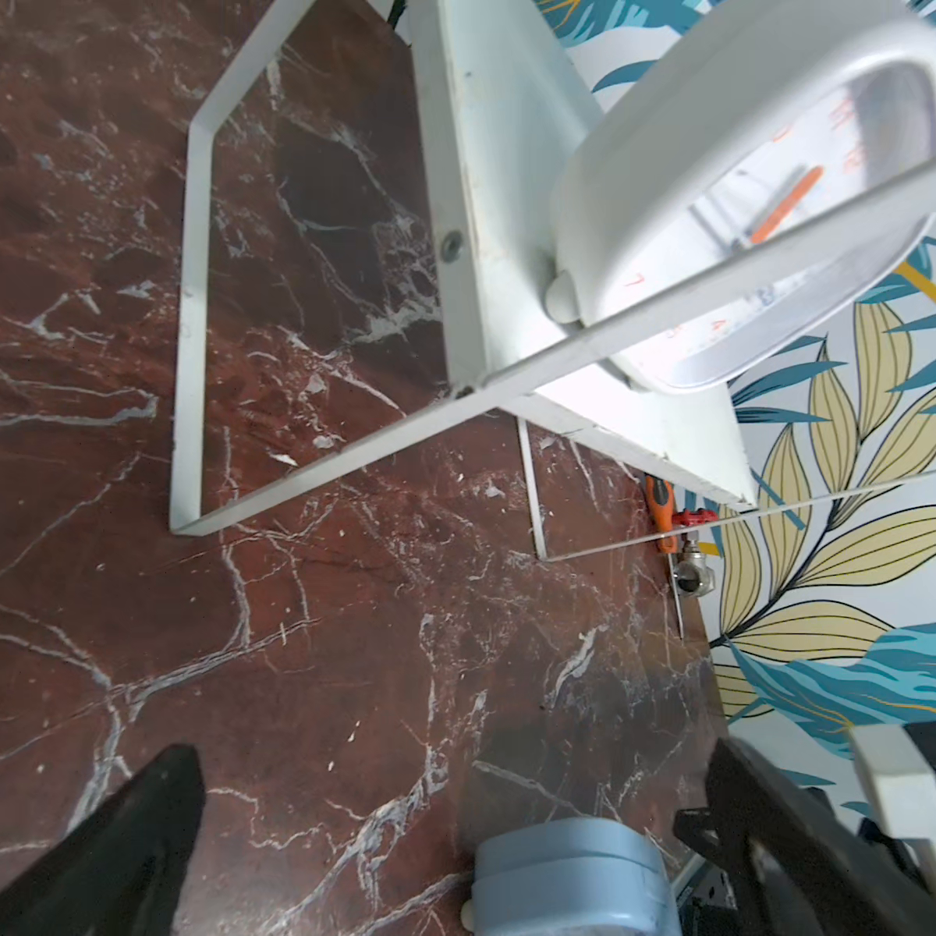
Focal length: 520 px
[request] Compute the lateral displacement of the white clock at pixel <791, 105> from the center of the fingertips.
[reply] 68 mm right
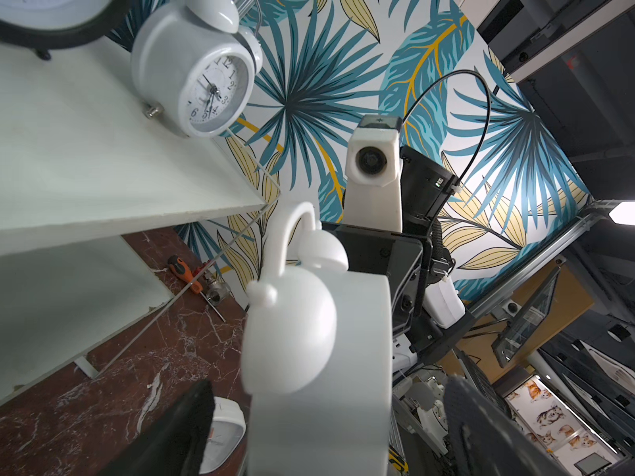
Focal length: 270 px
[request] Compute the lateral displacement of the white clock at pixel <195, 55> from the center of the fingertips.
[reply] 92 mm left
